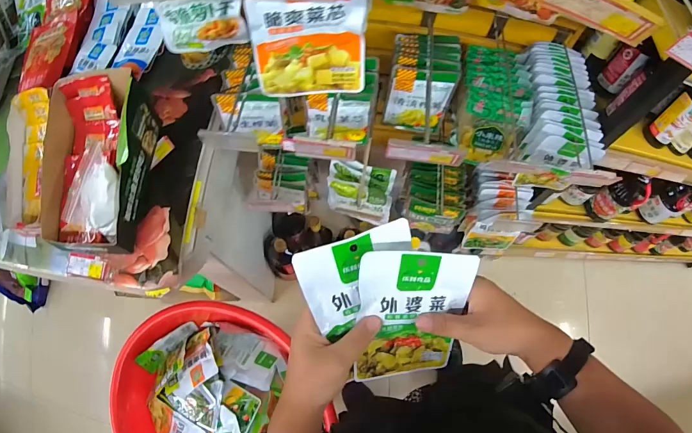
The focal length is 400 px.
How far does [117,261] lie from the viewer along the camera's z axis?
1.812ft

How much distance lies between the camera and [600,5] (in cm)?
22.6

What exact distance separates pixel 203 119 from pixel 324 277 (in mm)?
436

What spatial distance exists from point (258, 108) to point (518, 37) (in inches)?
19.25

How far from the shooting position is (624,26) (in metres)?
0.236

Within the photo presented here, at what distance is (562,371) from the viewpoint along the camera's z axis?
1.048ft

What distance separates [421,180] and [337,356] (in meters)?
0.513

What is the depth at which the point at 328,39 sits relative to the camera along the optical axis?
14.62 inches

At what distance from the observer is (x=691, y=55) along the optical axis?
0.765 feet

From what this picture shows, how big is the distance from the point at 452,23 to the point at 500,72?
0.161 meters

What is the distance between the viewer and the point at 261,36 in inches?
13.98

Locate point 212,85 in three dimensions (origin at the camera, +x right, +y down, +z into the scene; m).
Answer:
(-0.262, -0.242, 0.688)

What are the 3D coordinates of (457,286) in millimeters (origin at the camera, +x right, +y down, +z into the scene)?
(109, 70, 374)

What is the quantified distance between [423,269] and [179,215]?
41.0cm

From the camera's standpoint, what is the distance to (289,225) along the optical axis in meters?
1.311

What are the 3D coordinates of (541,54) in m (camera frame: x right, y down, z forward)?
(0.338, -0.298, 0.603)

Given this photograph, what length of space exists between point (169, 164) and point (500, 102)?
552mm

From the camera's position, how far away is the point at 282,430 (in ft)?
1.145
